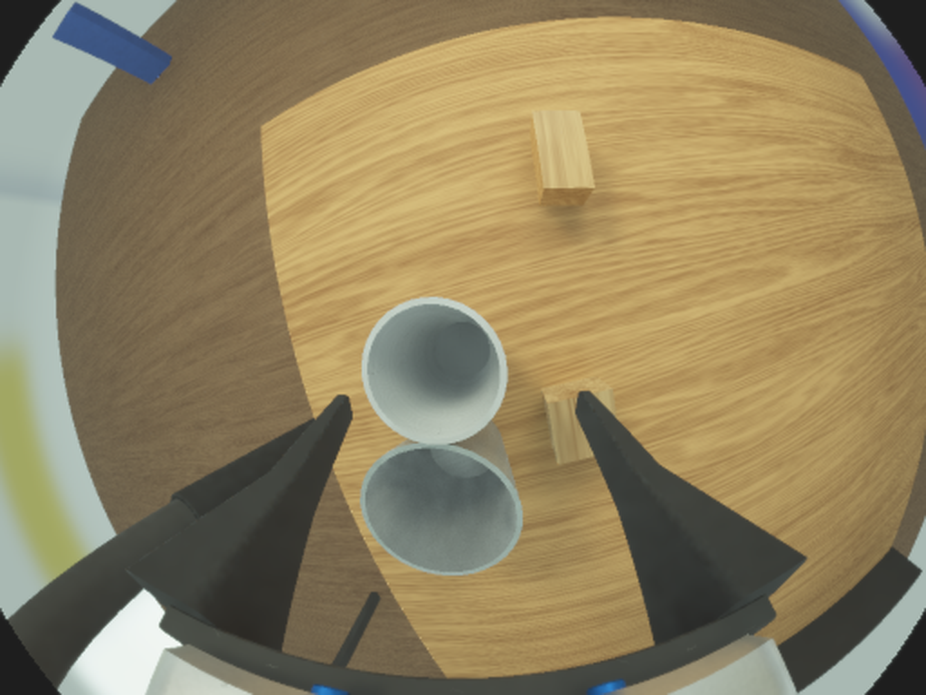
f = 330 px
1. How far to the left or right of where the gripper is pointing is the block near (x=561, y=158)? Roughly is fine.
7 centimeters right
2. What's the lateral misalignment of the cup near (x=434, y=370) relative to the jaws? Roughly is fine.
2 centimeters left
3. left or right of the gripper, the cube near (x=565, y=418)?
right
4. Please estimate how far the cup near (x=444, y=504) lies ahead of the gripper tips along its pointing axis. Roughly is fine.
6 centimeters
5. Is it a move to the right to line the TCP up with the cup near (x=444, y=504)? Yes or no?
no
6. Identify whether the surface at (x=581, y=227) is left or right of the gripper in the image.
right
